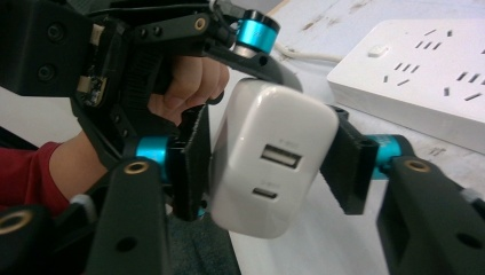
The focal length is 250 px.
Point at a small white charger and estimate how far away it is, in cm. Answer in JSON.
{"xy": [280, 125], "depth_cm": 9.3}
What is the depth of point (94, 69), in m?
0.134
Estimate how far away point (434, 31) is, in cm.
19.4
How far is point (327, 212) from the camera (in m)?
0.182
